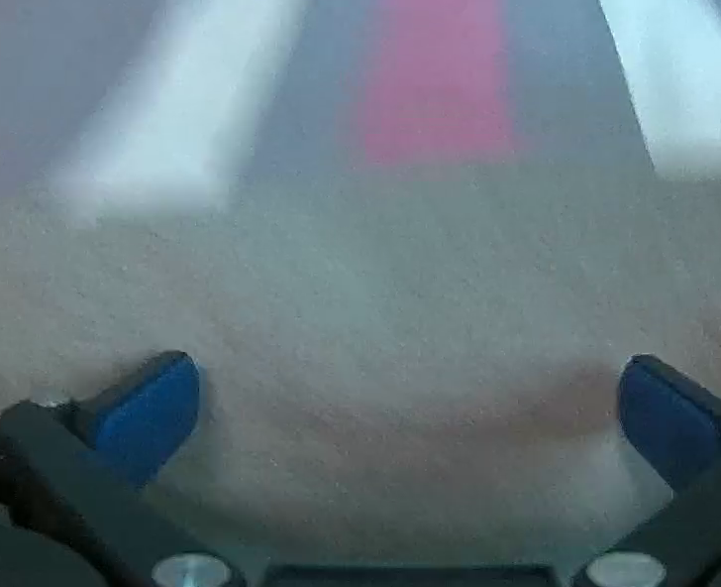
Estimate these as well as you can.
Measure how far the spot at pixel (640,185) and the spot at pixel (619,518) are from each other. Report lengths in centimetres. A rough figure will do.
12 centimetres
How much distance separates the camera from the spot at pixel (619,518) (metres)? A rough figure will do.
0.14 metres.
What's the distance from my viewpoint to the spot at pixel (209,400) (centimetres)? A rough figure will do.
Roughly 17 centimetres.
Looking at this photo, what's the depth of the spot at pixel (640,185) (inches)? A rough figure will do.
It's roughly 9 inches from the lens.
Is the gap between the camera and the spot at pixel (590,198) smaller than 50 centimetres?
Yes
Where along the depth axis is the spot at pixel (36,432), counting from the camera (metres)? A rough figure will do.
The spot at pixel (36,432) sits about 0.09 metres away.
